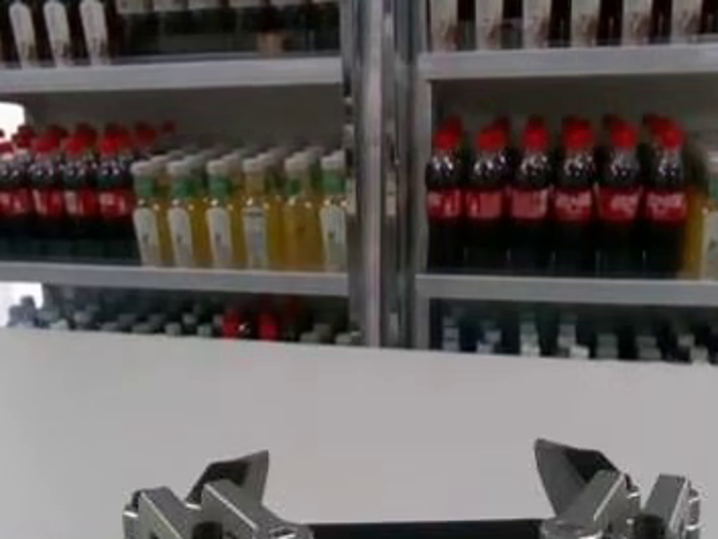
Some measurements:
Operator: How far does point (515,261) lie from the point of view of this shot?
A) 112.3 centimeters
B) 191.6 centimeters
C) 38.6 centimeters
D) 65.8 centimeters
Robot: A
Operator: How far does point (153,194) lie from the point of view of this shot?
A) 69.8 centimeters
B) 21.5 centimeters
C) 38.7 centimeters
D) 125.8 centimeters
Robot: D
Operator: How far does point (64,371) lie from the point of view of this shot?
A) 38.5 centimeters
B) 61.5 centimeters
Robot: B
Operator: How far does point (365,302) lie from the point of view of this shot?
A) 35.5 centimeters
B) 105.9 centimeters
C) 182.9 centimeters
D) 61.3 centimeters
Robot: B
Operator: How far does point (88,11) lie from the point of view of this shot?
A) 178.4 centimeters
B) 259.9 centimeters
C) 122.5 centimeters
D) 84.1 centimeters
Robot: C
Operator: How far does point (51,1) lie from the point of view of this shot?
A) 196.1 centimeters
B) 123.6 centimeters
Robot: B
